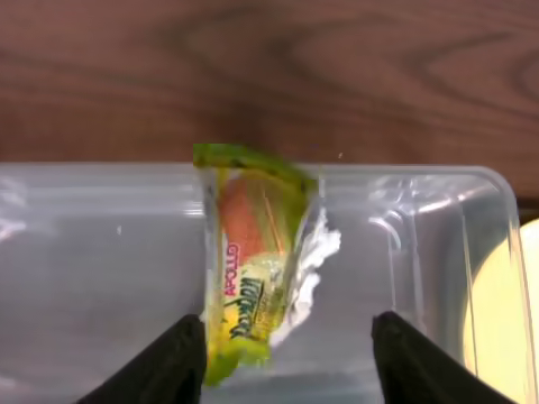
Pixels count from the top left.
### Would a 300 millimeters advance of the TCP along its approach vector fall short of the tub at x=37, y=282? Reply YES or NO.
NO

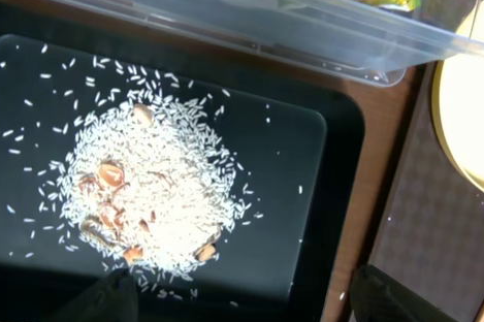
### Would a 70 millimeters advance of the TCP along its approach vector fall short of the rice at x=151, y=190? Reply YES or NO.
YES

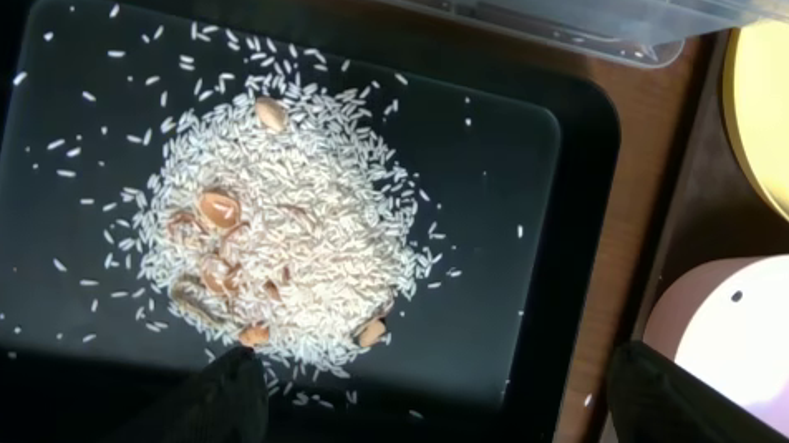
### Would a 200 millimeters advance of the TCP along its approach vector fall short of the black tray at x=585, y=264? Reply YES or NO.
NO

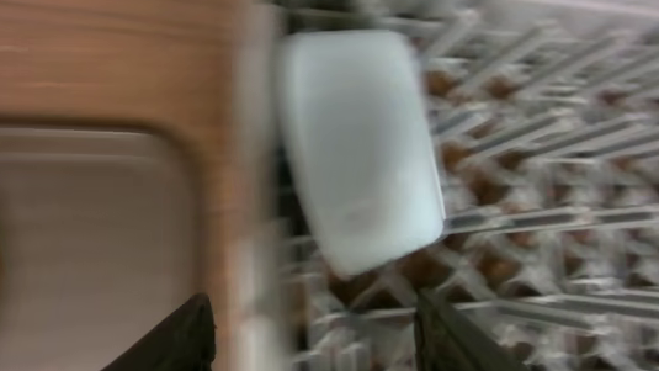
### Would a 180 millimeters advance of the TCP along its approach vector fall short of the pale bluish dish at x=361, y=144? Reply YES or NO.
NO

